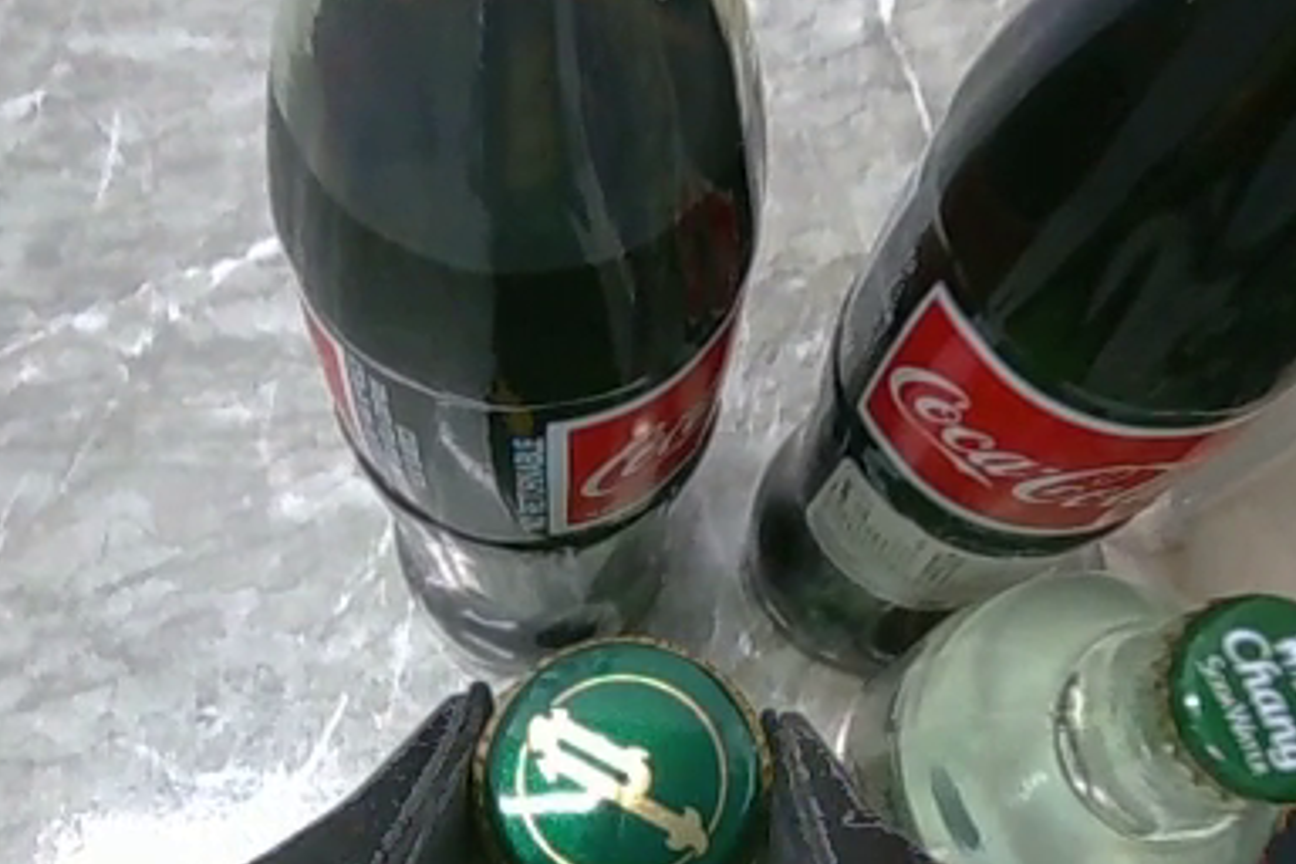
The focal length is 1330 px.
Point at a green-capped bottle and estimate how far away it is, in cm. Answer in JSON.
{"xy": [1088, 747], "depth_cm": 19.1}
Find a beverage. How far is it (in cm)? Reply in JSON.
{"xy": [1186, 167], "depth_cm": 14.0}
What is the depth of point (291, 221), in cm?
14.9
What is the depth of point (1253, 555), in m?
0.279
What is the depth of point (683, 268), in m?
0.150
